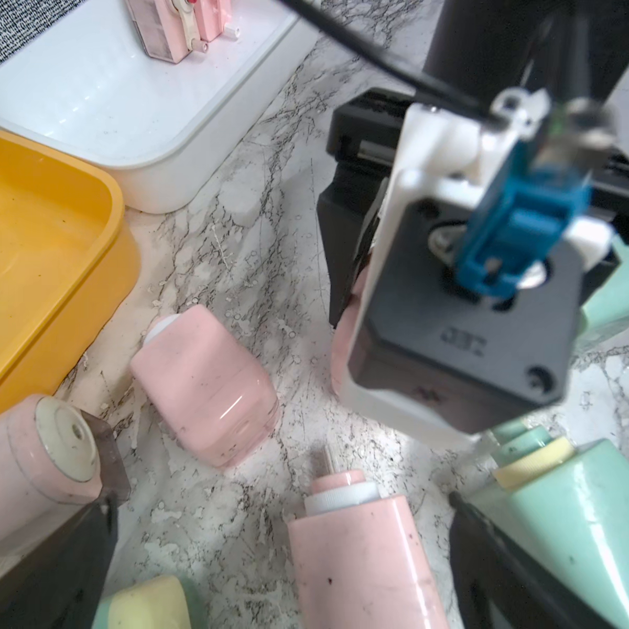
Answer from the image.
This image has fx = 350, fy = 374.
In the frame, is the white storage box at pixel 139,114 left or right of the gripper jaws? left
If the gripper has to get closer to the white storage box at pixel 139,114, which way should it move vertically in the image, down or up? up
